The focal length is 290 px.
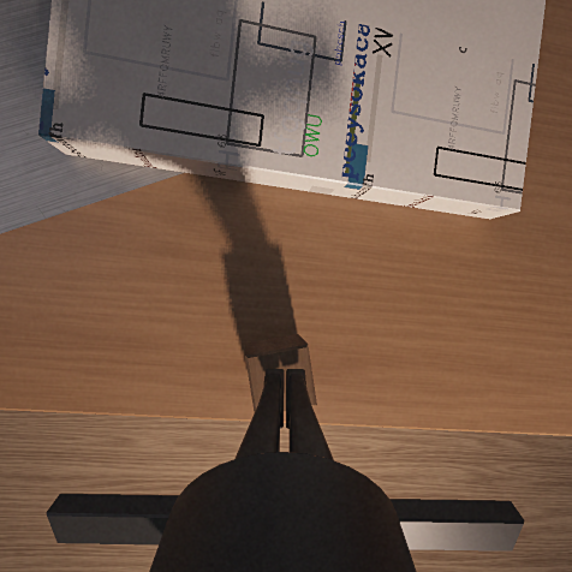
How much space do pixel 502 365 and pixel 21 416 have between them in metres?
1.04

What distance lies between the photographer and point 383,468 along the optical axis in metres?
0.88

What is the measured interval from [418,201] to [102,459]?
0.98 meters

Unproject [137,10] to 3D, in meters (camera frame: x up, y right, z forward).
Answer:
(0.134, -0.072, 0.144)

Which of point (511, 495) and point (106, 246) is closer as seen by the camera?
point (106, 246)

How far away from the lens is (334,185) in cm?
16.4

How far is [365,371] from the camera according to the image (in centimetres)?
18.6

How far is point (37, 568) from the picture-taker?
0.76 m

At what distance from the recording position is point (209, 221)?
17.3cm

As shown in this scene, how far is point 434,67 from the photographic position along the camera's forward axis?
164 mm

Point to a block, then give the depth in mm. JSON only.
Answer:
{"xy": [278, 358], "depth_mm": 146}

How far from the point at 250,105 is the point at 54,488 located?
3.476ft

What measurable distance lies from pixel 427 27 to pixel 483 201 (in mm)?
100

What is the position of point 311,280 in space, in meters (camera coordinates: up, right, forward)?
(0.003, 0.016, 0.181)

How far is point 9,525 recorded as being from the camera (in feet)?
2.47

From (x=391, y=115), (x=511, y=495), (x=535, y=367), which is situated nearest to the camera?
(x=391, y=115)

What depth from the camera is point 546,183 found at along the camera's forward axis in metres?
0.20

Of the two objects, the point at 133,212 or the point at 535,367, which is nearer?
the point at 133,212
